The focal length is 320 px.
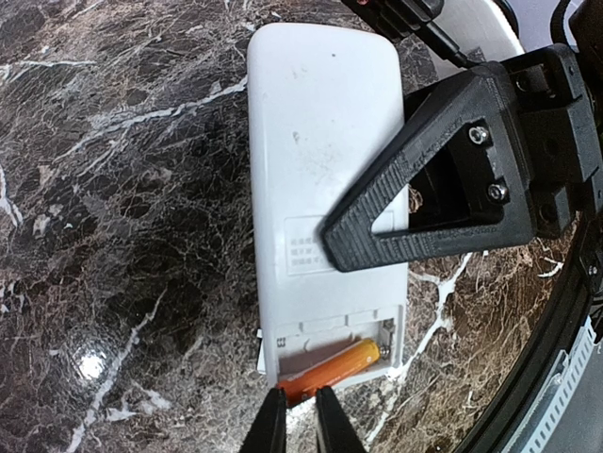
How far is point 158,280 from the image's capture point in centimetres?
18.1

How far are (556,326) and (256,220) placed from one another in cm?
33.8

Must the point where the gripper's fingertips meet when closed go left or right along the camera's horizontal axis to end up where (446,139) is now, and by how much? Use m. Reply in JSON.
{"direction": "right", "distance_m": 0.046}

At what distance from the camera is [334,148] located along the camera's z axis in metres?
0.098

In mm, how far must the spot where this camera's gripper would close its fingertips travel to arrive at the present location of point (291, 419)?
109

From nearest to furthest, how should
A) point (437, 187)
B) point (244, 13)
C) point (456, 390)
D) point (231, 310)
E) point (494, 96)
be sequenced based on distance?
point (494, 96) → point (437, 187) → point (231, 310) → point (456, 390) → point (244, 13)

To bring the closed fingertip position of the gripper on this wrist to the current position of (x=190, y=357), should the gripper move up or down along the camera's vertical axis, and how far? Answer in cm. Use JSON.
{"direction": "down", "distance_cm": 2.3}

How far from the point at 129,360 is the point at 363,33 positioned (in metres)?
0.203

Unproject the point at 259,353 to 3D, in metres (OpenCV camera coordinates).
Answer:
(-0.021, 0.076, 0.185)

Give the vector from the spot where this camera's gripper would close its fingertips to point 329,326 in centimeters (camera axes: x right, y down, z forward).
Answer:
(1.0, -2.1, 1.4)

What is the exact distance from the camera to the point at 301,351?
0.109 meters

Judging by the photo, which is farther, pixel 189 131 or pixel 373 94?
pixel 189 131

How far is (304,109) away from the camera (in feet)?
0.309

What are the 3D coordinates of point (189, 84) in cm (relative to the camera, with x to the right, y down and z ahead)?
(-7.6, -10.5, 21.4)

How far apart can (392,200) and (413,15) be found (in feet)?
0.234

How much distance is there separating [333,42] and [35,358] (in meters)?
0.235

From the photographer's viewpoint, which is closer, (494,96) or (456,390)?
(494,96)

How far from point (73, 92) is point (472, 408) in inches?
15.79

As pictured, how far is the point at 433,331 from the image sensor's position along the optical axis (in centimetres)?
21.4

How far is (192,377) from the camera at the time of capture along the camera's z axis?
0.173m

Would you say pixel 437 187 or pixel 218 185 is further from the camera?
pixel 218 185

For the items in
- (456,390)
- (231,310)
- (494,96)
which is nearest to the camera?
(494,96)

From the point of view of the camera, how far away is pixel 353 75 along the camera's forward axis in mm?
96

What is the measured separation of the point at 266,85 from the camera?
91mm

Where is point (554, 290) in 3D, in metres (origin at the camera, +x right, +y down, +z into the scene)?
(0.272, 0.065, 0.257)

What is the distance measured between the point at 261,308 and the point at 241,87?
0.179 metres

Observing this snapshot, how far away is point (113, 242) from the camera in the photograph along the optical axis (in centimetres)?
17.9
